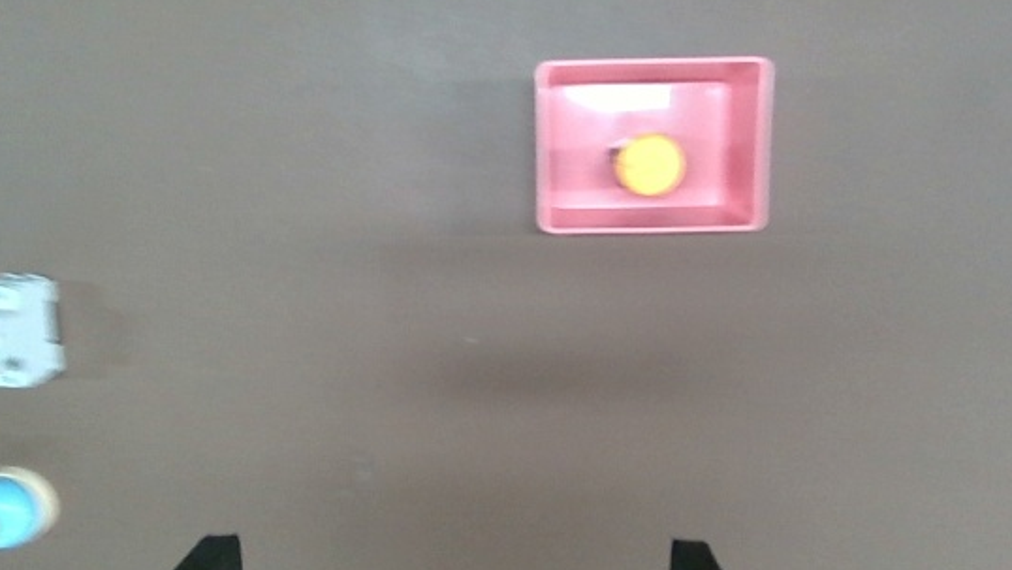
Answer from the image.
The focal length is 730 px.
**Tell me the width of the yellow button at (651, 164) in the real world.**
Maybe 1.7 in.

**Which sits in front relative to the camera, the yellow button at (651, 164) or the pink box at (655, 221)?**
The closer one is the yellow button.

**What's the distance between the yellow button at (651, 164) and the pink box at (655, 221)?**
Best guess: 3.3 in.

